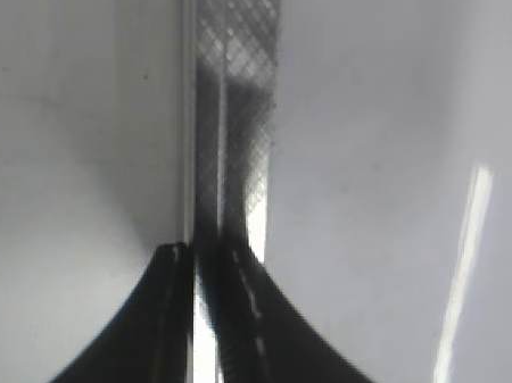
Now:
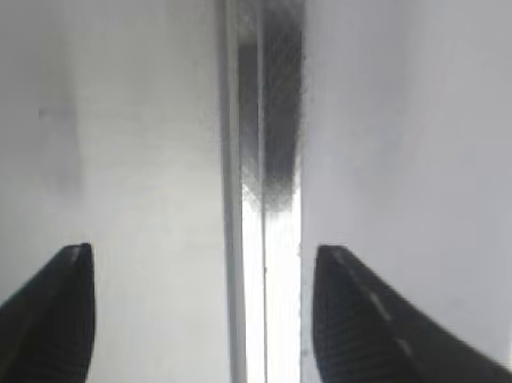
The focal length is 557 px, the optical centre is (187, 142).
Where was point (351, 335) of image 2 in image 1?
on the gripper
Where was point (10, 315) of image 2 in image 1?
on the gripper
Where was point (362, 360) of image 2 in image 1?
on the gripper
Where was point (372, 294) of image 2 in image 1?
on the gripper
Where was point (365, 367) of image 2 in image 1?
on the gripper
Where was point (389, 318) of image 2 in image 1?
on the gripper
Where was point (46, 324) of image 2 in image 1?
on the gripper
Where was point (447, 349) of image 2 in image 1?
on the gripper
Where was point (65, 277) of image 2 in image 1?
on the gripper
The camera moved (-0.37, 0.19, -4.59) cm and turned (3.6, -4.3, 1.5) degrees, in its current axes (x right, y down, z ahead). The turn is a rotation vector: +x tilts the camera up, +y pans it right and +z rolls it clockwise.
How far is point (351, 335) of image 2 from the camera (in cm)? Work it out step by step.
Match in image 1: it moves with the camera, so can't triangulate
Depth by eye ≈ 9.6 cm
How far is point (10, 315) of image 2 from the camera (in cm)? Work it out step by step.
Match in image 1: it moves with the camera, so can't triangulate
Depth by eye ≈ 8.8 cm
